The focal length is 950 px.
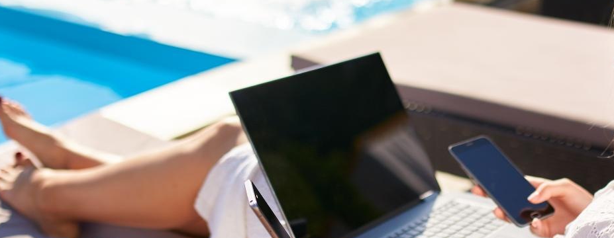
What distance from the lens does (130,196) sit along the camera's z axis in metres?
2.43

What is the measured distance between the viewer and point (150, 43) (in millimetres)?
5577

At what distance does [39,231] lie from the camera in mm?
2559

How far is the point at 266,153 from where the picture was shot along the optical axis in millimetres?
2045

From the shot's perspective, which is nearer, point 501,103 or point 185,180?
point 185,180

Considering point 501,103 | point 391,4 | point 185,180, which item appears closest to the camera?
point 185,180

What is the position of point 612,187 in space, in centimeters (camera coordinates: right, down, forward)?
(58, 13, 174)

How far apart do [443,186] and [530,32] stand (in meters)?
1.42

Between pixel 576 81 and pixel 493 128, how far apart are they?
41 cm

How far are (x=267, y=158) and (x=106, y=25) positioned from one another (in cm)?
397

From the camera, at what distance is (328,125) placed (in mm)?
2168

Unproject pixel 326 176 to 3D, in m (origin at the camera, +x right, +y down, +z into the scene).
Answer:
(0.04, 0.13, 2.12)

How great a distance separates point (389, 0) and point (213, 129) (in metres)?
4.97

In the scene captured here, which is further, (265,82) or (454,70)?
(454,70)

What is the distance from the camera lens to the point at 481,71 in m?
3.30

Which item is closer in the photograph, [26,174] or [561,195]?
[561,195]

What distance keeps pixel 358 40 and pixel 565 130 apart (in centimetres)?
117

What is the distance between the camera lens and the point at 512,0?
5093 mm

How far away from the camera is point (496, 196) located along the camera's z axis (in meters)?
1.97

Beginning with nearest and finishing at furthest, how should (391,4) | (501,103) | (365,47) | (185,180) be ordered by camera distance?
(185,180)
(501,103)
(365,47)
(391,4)

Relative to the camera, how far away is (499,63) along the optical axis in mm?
3402

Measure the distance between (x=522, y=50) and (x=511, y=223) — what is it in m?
1.68

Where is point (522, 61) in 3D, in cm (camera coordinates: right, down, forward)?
(79, -21, 342)
